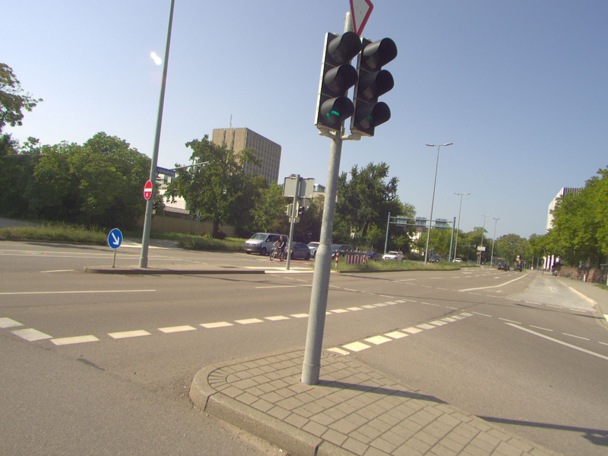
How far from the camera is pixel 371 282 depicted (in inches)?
643

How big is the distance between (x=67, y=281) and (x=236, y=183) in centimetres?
3425

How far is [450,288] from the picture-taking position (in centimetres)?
1728

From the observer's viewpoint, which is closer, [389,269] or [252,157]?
[389,269]

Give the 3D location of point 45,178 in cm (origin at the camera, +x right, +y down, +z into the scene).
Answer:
(-1905, -351, 2736)

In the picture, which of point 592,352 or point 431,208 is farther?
point 431,208

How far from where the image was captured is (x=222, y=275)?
13.2m

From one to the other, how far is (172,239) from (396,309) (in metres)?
29.5

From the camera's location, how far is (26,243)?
1935cm

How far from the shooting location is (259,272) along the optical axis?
49.8ft

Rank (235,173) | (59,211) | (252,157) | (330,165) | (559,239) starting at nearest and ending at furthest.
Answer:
(330,165) < (59,211) < (235,173) < (252,157) < (559,239)

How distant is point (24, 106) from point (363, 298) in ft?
183

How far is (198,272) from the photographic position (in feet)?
41.9

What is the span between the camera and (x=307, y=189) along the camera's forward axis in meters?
18.6

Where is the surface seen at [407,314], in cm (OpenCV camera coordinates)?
(245, 197, 890)

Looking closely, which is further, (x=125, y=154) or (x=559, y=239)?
(x=559, y=239)

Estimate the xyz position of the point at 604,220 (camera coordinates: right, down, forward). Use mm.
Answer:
(38027, -841, 48302)

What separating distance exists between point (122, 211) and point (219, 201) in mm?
9828

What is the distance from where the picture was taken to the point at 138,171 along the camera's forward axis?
29.0 meters

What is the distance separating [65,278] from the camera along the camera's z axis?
29.1 ft

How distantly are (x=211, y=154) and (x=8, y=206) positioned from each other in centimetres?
2027

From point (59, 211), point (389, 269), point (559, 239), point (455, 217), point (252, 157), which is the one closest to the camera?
point (389, 269)

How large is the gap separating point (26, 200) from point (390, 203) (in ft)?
198
